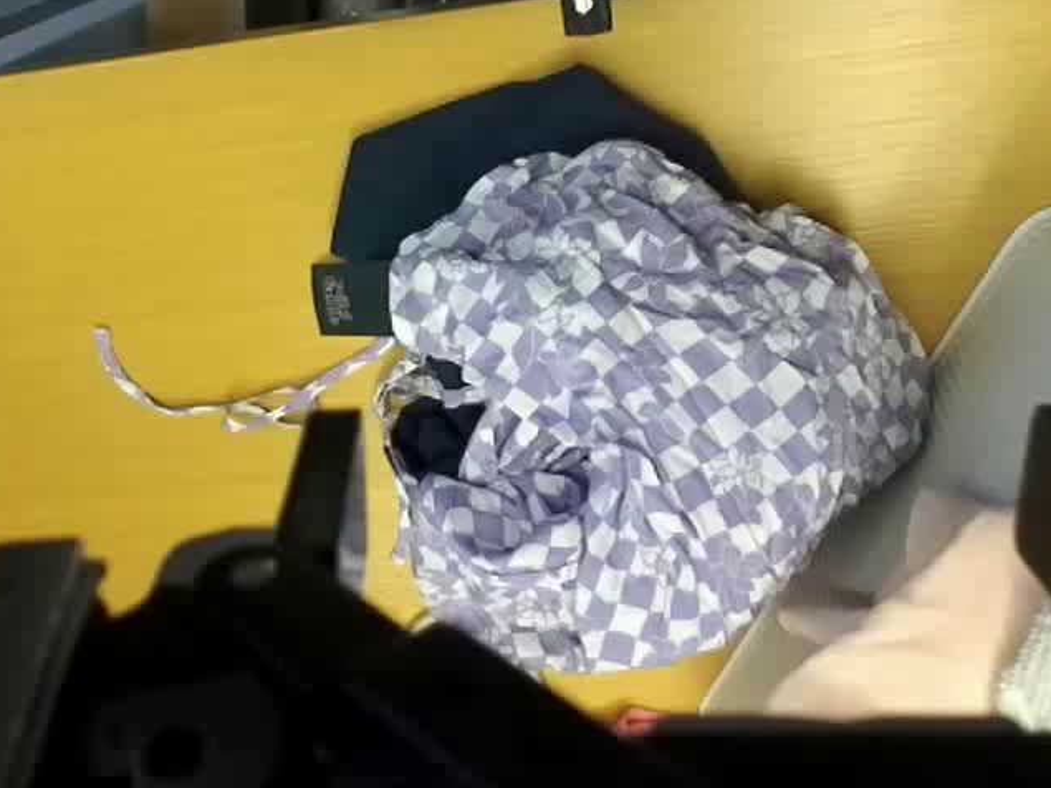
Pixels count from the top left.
Would the crumpled purple-and-white checkered cloth at [666, 374] go between two walls 400 mm apart?
[1] Yes
[2] No
Answer:
[1]
Estimate the distance from the camera to the dark navy cloth at [467, 146].
[1] 1196 mm
[2] 4724 mm
[3] 602 mm
[4] 2377 mm
Answer:
[3]
What's the z-distance of the crumpled purple-and-white checkered cloth at [666, 374] from the camera?
[1] 340 mm
[2] 538 mm
Answer:
[2]
